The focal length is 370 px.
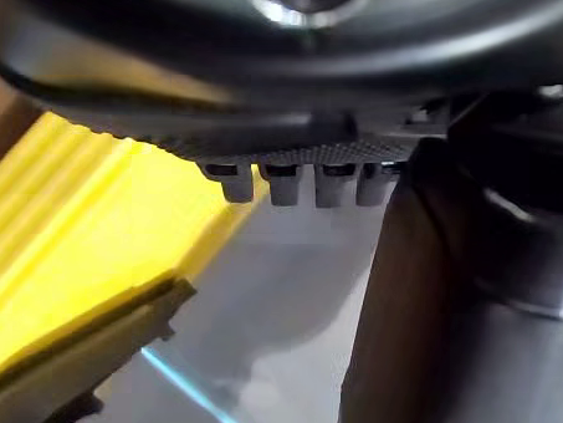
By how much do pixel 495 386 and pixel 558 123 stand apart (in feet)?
0.124

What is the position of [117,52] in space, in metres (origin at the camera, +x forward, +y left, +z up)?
(0.050, 0.021, 0.020)

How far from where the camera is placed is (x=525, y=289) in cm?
4.1

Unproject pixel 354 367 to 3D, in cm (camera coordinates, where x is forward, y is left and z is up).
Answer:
(7.5, -1.5, -3.3)

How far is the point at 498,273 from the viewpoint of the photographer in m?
0.042

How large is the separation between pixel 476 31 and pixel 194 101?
0.038 m

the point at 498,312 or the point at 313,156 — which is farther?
the point at 313,156

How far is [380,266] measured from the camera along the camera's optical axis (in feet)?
0.219

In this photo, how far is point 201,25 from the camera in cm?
4.8

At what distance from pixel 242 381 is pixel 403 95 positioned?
0.597m

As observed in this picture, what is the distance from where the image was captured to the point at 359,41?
4.6cm

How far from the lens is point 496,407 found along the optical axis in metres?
0.043

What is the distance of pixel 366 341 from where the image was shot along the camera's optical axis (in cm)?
6.9

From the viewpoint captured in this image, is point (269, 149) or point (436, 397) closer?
point (436, 397)

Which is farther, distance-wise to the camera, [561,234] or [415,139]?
[415,139]

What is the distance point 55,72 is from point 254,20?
30mm

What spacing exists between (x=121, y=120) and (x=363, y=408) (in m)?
0.066

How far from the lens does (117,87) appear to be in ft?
0.185

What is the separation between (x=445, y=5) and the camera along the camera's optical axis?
4.4 centimetres

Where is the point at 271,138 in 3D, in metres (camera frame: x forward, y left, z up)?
(0.068, 0.002, 0.013)

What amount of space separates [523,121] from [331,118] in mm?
28
